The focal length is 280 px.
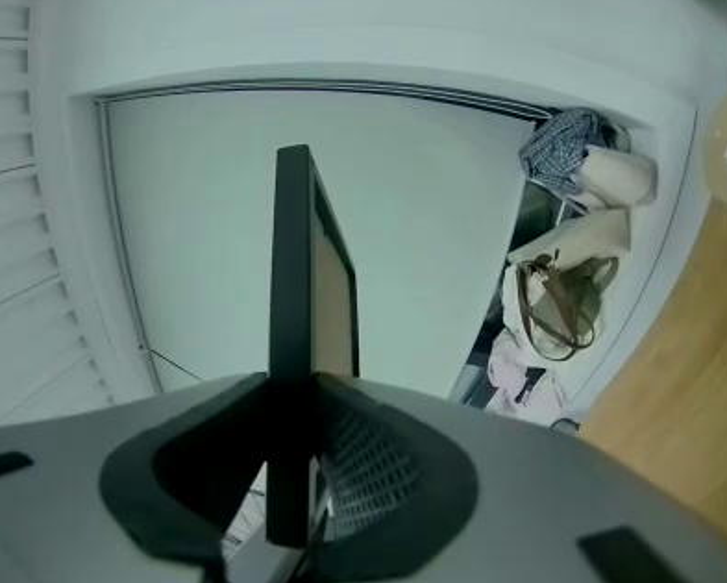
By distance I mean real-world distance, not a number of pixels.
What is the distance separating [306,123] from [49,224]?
4.264 ft

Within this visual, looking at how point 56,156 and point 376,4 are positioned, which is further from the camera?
point 56,156

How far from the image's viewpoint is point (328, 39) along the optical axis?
0.508 meters

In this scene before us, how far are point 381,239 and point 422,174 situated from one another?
267 mm

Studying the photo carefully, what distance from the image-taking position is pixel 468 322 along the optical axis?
43.79 inches

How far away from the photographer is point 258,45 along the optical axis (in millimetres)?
510

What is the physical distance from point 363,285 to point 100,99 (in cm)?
154.6

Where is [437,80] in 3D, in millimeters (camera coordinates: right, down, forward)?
(227, -547, 630)

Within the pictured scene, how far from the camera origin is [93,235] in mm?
986

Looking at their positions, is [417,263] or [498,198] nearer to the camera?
[498,198]

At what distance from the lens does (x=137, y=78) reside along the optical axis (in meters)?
0.561

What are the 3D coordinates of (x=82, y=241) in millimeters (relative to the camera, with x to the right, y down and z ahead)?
(-1391, -196, 944)

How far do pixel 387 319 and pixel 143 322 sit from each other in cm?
158.9

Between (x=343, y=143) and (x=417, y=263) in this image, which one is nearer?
(x=343, y=143)

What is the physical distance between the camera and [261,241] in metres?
1.050

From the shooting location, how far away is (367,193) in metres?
0.934

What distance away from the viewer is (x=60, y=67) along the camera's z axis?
51.5 centimetres

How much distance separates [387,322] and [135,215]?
1.384 metres

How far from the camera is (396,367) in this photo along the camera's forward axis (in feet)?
4.207

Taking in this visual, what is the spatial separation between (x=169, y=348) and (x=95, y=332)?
1.656 feet

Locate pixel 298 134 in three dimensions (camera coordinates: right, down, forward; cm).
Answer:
(-20.7, -54.2, 84.8)
